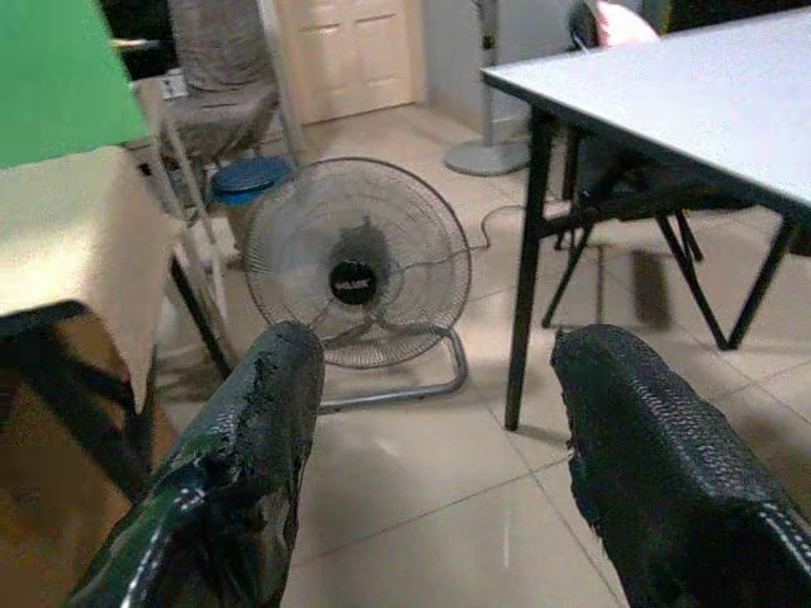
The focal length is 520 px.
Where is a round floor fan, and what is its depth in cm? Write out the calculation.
Pixel: (356, 250)
Edge pixels: (343, 159), (376, 402)
Apparent size = sqrt((376 - 343)^2 + (402 - 159)^2) = 245 px
True size: about 49.8 cm
Depth = focal length * true size / apparent size = 520 * 49.8 / 245 = 105.7 cm
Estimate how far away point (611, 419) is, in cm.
7.6
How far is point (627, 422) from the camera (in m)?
0.071
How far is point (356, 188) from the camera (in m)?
0.945
